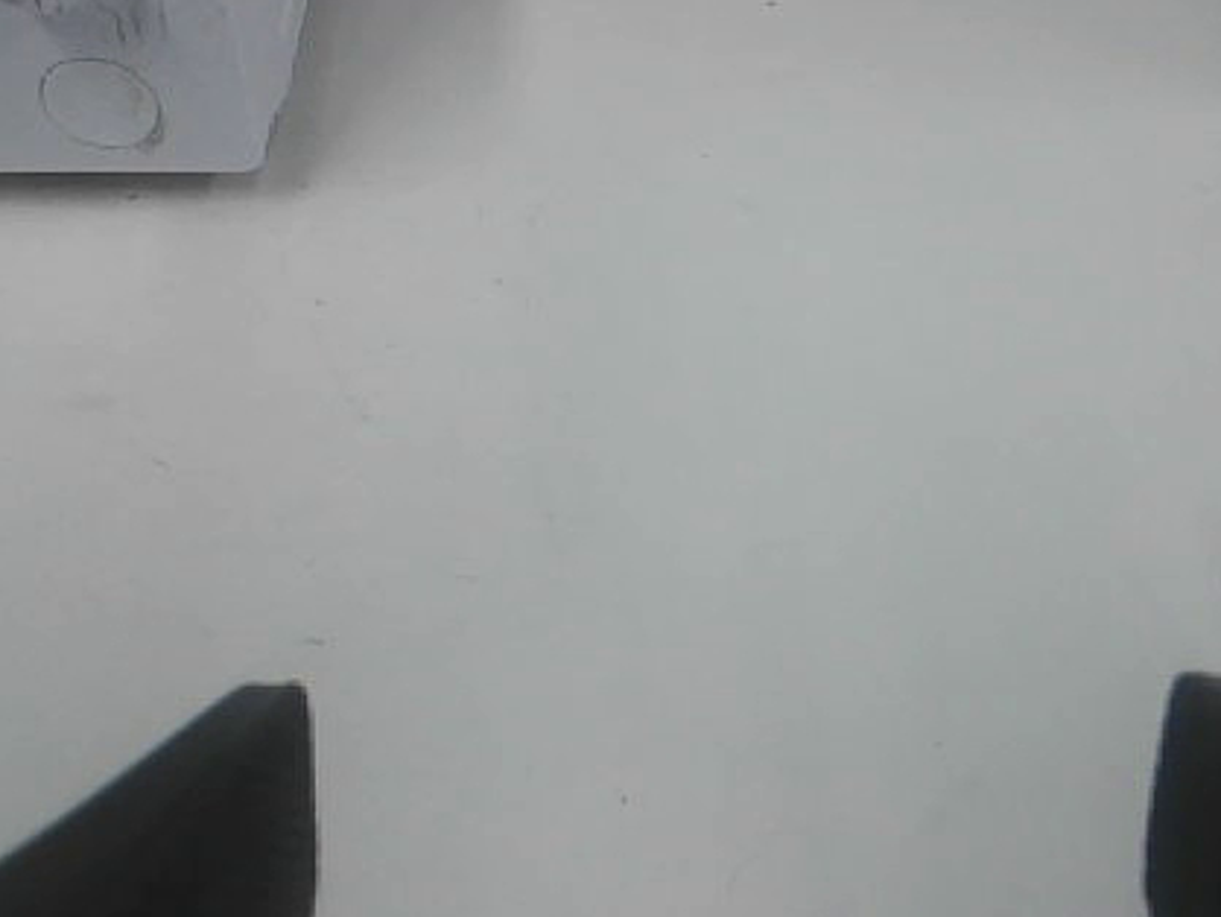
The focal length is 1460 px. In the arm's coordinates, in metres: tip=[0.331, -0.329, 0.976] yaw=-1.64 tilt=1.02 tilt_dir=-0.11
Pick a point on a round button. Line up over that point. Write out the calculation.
Round button: at (97, 97)
Where the gripper would land: below the picture
Offset right in the picture: about -0.182 m
Offset up in the picture: about 0.318 m
Picture right, in the arm's axes = (cos(yaw), sin(yaw)) = (cos(-1.64), sin(-1.64)) = (-0.069, -0.998)
Picture up, in the arm's axes = (-sin(yaw), cos(yaw)) = (0.998, -0.069)
Move = offset right * picture right + offset up * picture up = -0.182 * (-0.069, -0.998) + 0.318 * (0.998, -0.069) = (0.330, 0.160) m
Goal = tip + move = (0.331, -0.329) + (0.330, 0.160) = (0.661, -0.169) m
Length of the move = sqrt(0.330^2 + 0.160^2) = 0.367 m
Already lined up (within 0.02 m)? 0.367 >= 0.02, so no
